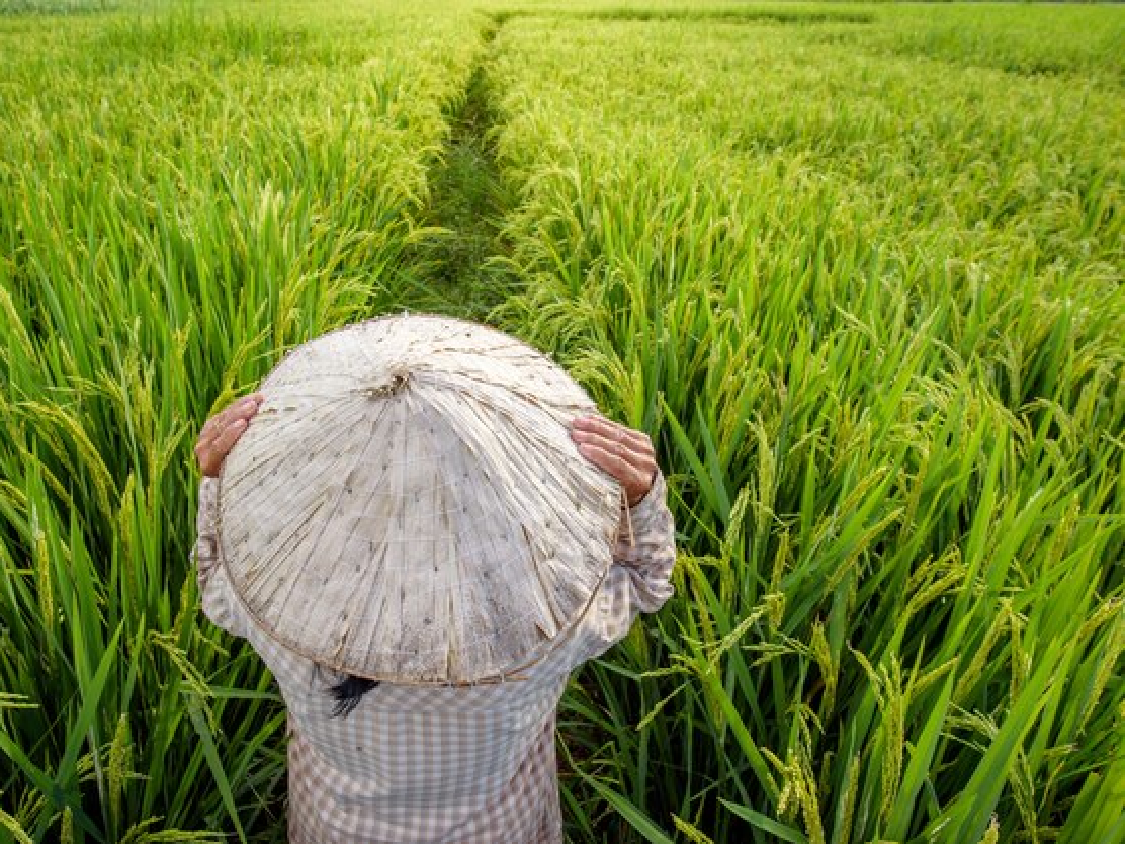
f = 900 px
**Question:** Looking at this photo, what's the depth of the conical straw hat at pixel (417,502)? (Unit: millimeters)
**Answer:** approximately 911 mm

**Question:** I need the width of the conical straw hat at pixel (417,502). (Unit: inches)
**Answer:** approximately 16.1 in

